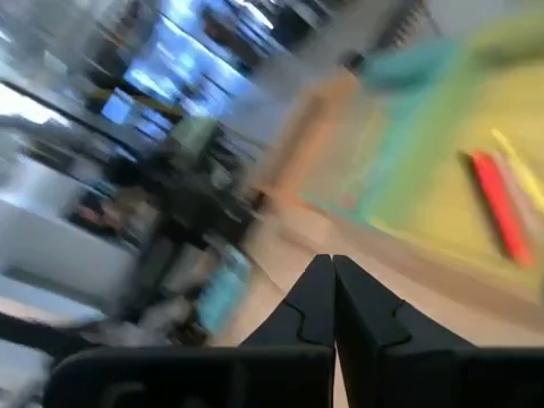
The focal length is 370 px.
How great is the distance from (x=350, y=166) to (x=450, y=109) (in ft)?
0.622

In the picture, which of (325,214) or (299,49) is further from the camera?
(299,49)

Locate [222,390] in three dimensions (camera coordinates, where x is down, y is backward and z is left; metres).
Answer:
(0.018, -0.035, 0.005)

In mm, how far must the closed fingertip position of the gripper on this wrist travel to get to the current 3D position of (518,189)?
299

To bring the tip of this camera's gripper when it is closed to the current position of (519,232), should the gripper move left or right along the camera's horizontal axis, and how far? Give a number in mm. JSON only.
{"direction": "right", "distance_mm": 194}

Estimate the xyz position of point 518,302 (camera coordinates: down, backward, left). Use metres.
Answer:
(0.078, -0.274, -0.196)

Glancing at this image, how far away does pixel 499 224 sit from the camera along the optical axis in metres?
0.319

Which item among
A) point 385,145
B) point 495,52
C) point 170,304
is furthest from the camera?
point 170,304

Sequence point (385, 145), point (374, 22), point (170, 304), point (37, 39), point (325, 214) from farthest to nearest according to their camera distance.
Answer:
point (37, 39) > point (374, 22) > point (170, 304) > point (325, 214) > point (385, 145)

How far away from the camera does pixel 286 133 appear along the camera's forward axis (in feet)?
2.768

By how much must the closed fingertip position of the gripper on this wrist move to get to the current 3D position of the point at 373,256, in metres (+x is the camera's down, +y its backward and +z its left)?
(0.046, -0.335, -0.105)

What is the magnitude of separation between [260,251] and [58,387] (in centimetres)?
70.6

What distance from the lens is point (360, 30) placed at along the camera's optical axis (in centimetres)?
294.3

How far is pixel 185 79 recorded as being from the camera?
396.0 centimetres

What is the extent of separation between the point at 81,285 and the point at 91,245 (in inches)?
15.70

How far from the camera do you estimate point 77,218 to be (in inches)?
144.33

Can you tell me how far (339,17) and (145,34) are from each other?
1.942 meters

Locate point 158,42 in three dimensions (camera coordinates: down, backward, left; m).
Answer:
(-1.642, -3.842, 1.148)

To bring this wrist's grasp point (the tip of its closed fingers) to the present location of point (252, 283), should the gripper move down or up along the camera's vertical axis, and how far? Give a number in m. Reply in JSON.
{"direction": "down", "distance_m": 0.129}

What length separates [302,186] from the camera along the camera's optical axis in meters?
0.725

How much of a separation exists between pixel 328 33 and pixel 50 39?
259.4cm

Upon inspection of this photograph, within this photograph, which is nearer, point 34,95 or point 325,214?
point 325,214

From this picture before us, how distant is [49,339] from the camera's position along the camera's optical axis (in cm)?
69.9

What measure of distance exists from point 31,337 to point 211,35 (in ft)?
12.586

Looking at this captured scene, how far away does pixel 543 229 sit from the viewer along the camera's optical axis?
28.4 centimetres

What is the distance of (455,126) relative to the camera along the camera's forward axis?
1.428ft

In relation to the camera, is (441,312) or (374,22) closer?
(441,312)
